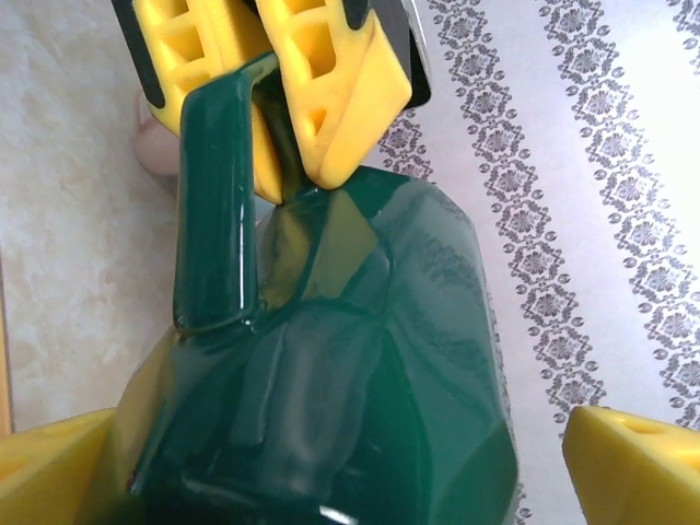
Prompt: Which one is closer to the lens, the surface at (409, 237) or the surface at (543, 383), in this image?
Response: Weighing the surface at (409, 237) against the surface at (543, 383) for camera distance, the nearer is the surface at (409, 237).

Prompt: For this image, is the surface at (593, 226) less than 400 mm away from the camera? (Y/N)
Response: N

Prompt: In this picture, how far from the camera is the surface at (3, 267) (mm)?
Response: The range from the camera to the surface at (3, 267) is 304 mm.

